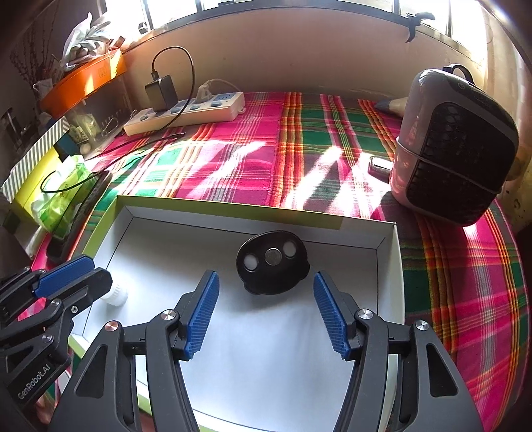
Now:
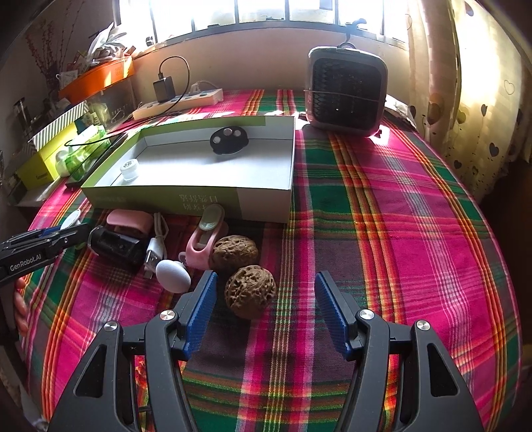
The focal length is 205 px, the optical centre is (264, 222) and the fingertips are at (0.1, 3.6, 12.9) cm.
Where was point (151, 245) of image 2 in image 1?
out of view
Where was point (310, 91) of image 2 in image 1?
[414, 156]
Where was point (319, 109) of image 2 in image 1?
[417, 185]
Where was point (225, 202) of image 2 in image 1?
out of view
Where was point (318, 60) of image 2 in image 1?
[440, 106]
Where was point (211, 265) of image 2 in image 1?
out of view
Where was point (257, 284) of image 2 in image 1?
out of view
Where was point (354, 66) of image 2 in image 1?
[488, 131]
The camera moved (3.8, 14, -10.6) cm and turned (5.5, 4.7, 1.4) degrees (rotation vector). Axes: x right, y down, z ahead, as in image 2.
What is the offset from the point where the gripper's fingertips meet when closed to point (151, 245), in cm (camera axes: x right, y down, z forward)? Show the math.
Match in image 1: out of view, so can't triangulate
Estimated depth ≈ 13.5 cm
Right of the camera ≈ -8.4 cm
Down from the camera ≈ 1.7 cm
Offset = (right, down, depth) - fingertips = (-8.4, 1.7, 13.5) - (0.1, 3.6, 12.9) = (-8.5, -1.9, 0.6) cm
Between the fingers? no
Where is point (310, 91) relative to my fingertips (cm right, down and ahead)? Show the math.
Match in image 1: (414, 156)
Lens distortion: too large to triangulate
Estimated depth ≈ 23.7 cm
Right of the camera ≈ 6.3 cm
Down from the camera ≈ -18.2 cm
Offset = (right, down, depth) - fingertips = (6.3, -18.2, 23.7) - (0.1, 3.6, 12.9) = (6.2, -21.8, 10.8) cm
Between the fingers? no
